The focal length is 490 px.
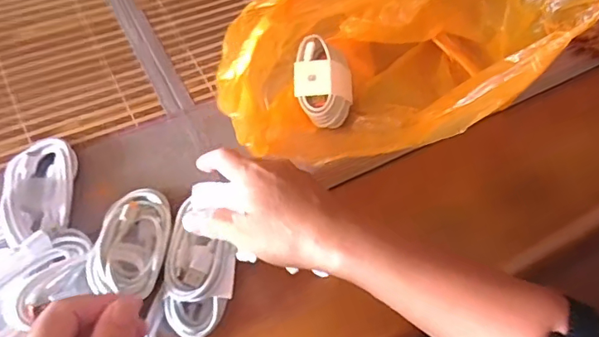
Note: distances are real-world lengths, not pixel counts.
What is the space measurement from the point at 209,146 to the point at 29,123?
0.547 feet

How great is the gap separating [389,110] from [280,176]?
0.178m

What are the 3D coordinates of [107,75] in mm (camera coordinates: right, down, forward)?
(-192, -94, 546)

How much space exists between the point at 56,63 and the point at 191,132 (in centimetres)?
17.1

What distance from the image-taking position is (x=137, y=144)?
19.47 inches

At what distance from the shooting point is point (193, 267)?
38.2cm

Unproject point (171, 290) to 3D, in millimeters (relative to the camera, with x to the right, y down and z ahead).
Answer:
(-90, 89, 373)

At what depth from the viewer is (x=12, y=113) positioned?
52.5 cm

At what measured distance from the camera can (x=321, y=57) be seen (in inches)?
20.22

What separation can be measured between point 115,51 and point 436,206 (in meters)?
0.378

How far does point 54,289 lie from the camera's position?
359 mm

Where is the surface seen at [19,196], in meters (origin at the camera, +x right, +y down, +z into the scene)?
(-0.224, 0.024, 0.440)

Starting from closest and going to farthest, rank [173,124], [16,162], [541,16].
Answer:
1. [541,16]
2. [16,162]
3. [173,124]

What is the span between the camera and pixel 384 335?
0.411 metres

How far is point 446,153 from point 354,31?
0.524ft

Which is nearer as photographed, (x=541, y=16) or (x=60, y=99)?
(x=541, y=16)

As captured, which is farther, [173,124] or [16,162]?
[173,124]

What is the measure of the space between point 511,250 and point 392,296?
225mm

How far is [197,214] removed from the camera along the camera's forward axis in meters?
0.379

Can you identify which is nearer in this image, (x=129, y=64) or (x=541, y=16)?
(x=541, y=16)

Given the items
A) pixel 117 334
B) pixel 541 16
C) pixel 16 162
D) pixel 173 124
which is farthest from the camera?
pixel 173 124

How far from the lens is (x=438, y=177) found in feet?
1.649

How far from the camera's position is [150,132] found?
50.4 centimetres
